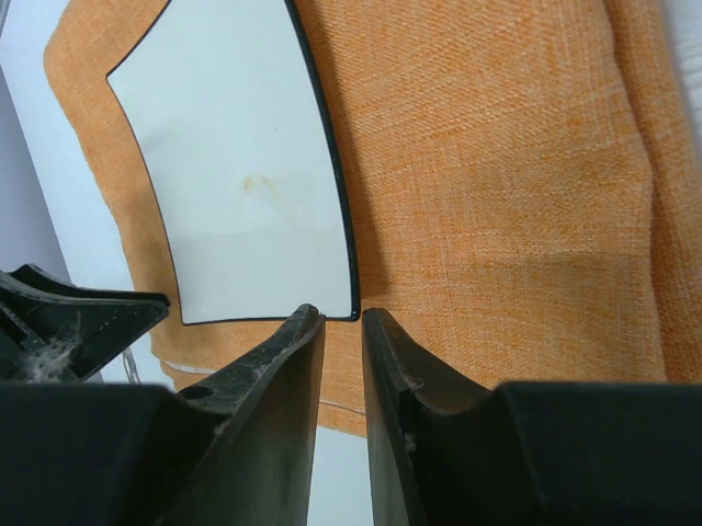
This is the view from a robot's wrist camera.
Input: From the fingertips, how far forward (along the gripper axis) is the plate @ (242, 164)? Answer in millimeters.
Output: 143
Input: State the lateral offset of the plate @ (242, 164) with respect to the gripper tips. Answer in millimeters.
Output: left by 66
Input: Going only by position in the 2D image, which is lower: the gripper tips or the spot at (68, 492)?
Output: the spot at (68, 492)
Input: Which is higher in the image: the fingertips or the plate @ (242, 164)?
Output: the plate @ (242, 164)
